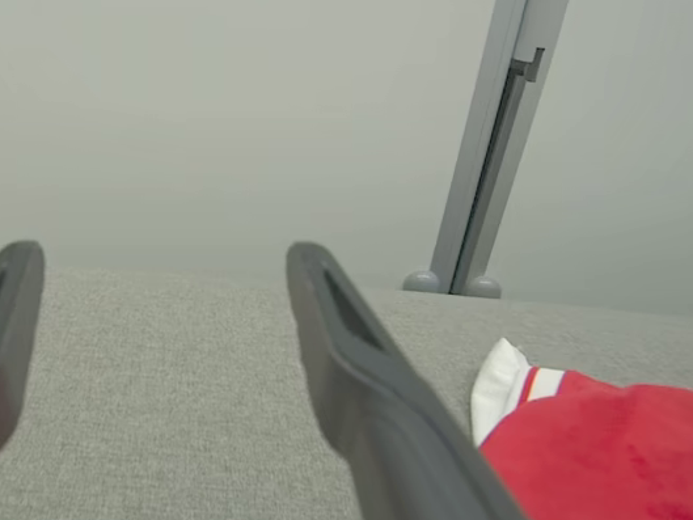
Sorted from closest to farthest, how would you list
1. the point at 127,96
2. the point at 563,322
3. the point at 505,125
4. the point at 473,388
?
the point at 473,388 < the point at 563,322 < the point at 127,96 < the point at 505,125

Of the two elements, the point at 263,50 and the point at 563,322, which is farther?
the point at 263,50

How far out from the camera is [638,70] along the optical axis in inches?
28.53

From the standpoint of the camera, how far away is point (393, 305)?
0.46m

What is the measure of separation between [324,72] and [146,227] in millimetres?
264

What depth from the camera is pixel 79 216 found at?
27.50 inches

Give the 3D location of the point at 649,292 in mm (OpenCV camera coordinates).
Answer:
(342, 37, 852)

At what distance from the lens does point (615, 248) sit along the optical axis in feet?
2.69

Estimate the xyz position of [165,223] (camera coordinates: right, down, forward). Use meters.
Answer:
(-0.206, -0.040, 0.720)

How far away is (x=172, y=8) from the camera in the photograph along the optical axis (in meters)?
0.62

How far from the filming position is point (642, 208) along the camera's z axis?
800mm

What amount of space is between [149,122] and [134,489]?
0.49m

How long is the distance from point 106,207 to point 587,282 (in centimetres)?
56.5

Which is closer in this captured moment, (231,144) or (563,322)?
(563,322)

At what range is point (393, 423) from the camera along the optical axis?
0.08 m

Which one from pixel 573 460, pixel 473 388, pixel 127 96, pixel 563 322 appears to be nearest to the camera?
pixel 573 460

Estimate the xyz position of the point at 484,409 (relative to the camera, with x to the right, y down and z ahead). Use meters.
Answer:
(0.063, 0.072, 0.339)

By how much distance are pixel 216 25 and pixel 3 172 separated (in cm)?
29.3

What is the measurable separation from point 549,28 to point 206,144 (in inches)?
14.37

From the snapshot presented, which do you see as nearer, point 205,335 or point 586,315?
point 205,335

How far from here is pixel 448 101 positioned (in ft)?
2.33

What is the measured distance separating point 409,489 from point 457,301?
417mm

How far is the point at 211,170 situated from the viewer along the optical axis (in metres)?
0.70
